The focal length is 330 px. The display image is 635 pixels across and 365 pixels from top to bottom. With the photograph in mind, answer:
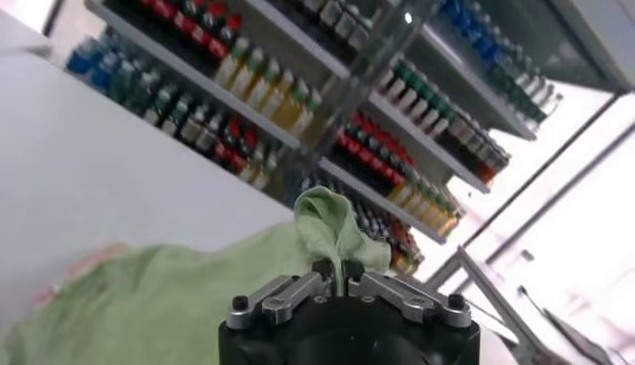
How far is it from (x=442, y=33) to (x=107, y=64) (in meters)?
1.350

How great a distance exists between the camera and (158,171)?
45.6 cm

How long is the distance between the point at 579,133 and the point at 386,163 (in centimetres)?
90.8

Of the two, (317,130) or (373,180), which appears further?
(373,180)

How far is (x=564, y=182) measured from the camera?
2464 millimetres

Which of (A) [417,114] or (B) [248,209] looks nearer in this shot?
(B) [248,209]

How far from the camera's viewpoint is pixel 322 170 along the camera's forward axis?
1.778m

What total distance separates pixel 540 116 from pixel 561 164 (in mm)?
1029

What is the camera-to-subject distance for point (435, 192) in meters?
1.654

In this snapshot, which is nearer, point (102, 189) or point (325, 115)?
point (102, 189)

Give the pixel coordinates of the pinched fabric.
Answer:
(332, 233)

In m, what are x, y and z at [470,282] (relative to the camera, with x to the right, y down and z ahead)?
(1.309, 0.805, 2.783)

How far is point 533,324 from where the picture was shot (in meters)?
1.262

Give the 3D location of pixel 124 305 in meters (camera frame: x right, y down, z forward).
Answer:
(-0.157, 0.096, 0.264)

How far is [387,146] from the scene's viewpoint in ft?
5.080

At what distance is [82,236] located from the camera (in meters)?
0.304

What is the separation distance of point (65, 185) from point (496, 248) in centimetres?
297.0

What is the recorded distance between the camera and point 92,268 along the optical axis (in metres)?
0.275
